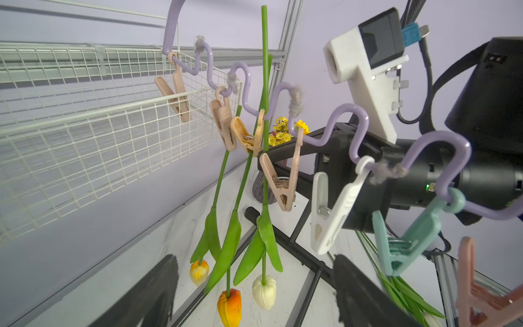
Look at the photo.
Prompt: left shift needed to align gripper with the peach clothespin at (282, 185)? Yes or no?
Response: No.

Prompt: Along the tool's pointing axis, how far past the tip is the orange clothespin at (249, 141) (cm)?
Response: 11.0 cm along the approach axis.

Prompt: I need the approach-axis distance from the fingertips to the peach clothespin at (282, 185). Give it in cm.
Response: 8.0 cm ahead.

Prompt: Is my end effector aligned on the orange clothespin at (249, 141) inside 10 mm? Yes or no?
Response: No.

